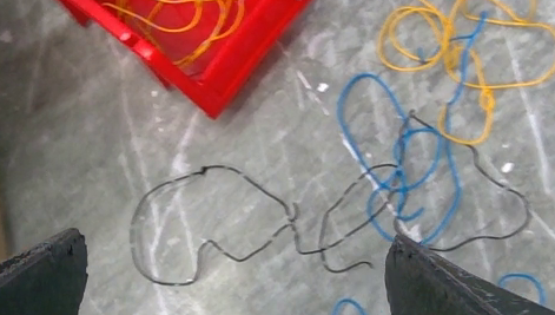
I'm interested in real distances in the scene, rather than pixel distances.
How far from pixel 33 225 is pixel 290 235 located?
0.193 meters

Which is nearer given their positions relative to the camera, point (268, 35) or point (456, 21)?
point (268, 35)

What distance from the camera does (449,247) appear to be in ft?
1.164

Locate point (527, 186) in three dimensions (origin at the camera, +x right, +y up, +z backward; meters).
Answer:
(0.175, -0.021, -0.361)

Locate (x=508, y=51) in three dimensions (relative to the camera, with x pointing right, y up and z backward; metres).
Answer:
(0.169, 0.077, -0.382)

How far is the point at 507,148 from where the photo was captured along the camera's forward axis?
36.7cm

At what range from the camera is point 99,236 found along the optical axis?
369 millimetres

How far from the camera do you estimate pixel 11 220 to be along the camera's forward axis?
0.375 m

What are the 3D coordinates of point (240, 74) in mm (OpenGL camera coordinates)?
(-26, 57, -357)

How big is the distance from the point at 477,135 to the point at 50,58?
1.087 feet

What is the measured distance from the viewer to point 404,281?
0.421 feet

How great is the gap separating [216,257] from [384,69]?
0.186 metres

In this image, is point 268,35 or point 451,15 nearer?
point 268,35

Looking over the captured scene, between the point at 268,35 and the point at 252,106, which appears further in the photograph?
the point at 252,106

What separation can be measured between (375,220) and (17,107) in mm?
288

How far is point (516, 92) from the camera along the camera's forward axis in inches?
14.77

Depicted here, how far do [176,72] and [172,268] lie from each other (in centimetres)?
13.9

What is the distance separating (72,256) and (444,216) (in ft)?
0.935

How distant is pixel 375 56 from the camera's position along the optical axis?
15.22 inches

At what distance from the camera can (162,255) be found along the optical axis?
364mm

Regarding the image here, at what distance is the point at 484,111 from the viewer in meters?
0.374
